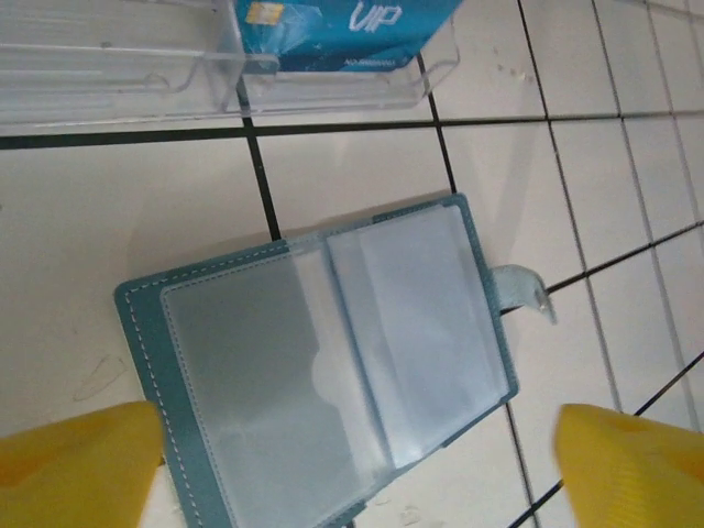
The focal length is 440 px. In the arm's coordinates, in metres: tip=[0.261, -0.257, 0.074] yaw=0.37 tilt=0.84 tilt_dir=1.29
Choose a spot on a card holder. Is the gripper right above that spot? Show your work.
Card holder: at (329, 375)
Going straight down, the gripper lands at: (255, 397)
Error right in the picture ~ 0.027 m
Error up in the picture ~ 0.006 m
Picture right, in the arm's axes = (cos(yaw), sin(yaw)) = (cos(0.37), sin(0.37)) = (0.932, 0.362)
Picture up, in the arm's axes = (-sin(yaw), cos(yaw)) = (-0.362, 0.932)
Move = error right * picture right + error up * picture up = 0.027 * (0.932, 0.362) + 0.006 * (-0.362, 0.932) = (0.023, 0.015) m
Goal = tip + move = (0.261, -0.257) + (0.023, 0.015) = (0.284, -0.242) m
Distance to move = sqrt(0.023**2 + 0.015**2) = 0.027 m
Lined up (within 0.02 m)? 0.027 >= 0.02, so no
